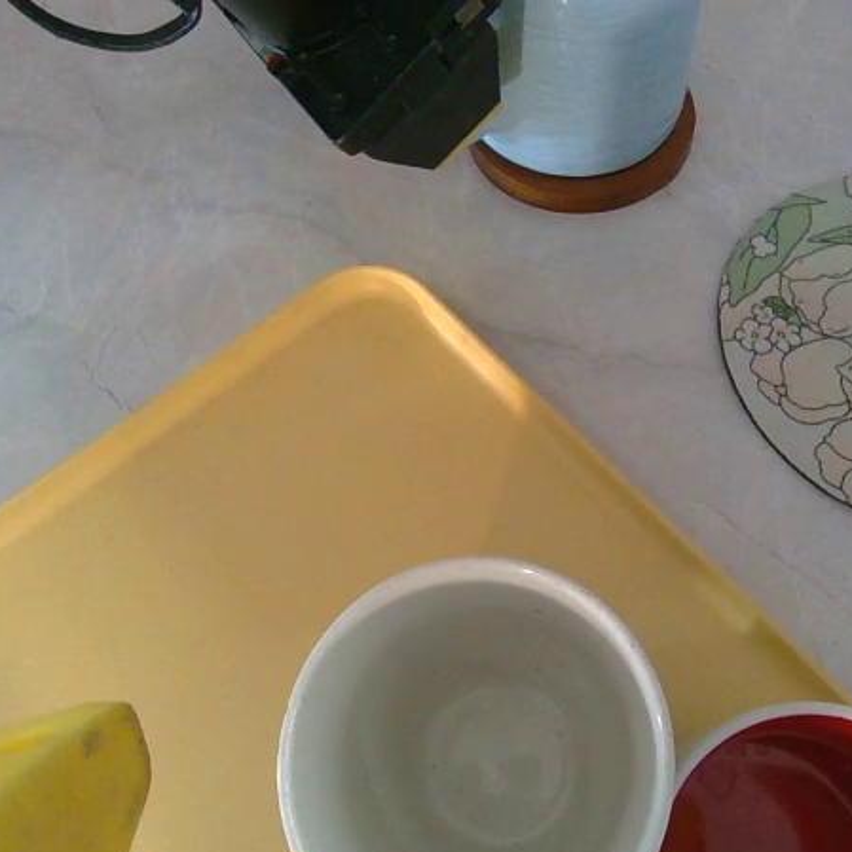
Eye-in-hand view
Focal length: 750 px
(1) In a per-half count of items, which half's total, right or left, does the round brown coaster at pixel (x=589, y=186) not add to?
Solution: left
(2) Relative to the round brown coaster at pixel (x=589, y=186), is the camera's pointing error a leftward one?
Solution: yes
